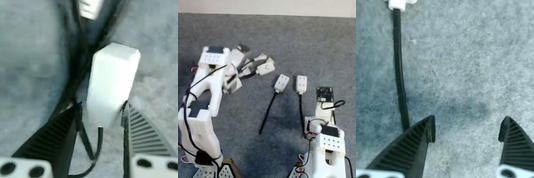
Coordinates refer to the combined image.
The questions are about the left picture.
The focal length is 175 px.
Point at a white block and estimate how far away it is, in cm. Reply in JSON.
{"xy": [111, 80], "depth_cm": 11.7}
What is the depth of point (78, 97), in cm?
15.6
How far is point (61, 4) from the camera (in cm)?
12.0
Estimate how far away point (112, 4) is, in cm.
12.3
